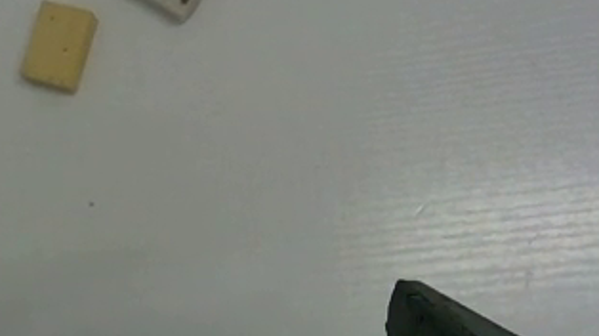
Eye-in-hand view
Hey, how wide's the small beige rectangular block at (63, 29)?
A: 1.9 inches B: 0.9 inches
B
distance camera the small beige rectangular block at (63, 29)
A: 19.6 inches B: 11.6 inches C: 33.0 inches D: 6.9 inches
B
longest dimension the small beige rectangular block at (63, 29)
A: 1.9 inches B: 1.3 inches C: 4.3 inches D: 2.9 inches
B
